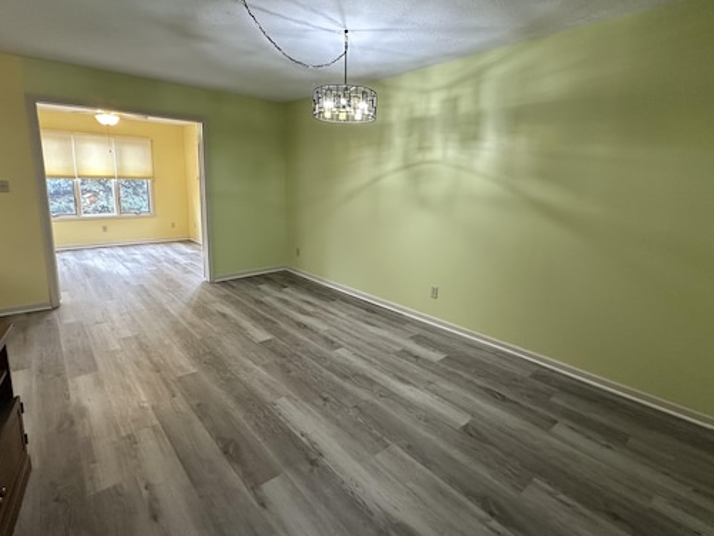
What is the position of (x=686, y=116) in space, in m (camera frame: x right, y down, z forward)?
(1.95, -0.91, 2.02)

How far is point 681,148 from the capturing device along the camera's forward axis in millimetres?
2055

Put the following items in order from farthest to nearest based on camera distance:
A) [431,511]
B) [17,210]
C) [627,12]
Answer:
[17,210] > [627,12] > [431,511]

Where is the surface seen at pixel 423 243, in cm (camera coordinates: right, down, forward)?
(68, -27, 357)

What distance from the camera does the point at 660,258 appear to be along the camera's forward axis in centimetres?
221

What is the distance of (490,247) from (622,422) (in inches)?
57.7

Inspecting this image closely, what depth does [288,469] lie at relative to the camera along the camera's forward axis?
6.01 ft

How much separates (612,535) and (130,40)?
430cm

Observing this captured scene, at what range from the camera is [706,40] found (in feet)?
6.24

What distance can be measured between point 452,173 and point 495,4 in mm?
1359

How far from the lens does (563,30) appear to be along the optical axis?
2.39 metres

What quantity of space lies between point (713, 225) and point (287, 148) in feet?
15.4

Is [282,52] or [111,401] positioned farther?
[282,52]

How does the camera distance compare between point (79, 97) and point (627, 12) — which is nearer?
point (627, 12)

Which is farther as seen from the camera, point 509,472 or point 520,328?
point 520,328

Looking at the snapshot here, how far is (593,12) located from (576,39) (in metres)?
0.24

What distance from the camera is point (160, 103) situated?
401 centimetres

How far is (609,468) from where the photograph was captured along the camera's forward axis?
1878mm

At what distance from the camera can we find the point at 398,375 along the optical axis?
2702mm

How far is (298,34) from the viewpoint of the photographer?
2.56 meters

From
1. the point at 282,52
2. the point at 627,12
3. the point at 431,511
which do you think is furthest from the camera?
the point at 282,52

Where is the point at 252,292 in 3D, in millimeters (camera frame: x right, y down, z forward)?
(-1312, 292, 4505)

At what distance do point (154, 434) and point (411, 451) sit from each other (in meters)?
1.42
